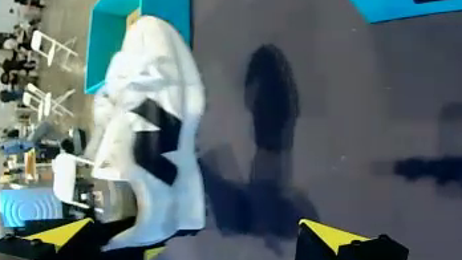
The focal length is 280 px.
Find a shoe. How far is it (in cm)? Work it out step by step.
Position in the image: (150, 101)
Edge pixels: (97, 133), (195, 133)
Size in the image = 195 - 97 = 98 px
Actual size ≈ 11.3 cm
Depth = focal length × actual size / size in the image = 280 × 11.3 / 98 = 32.3 cm
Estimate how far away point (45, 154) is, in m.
3.75
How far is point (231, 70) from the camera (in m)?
0.55
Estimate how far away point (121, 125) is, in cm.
29.2
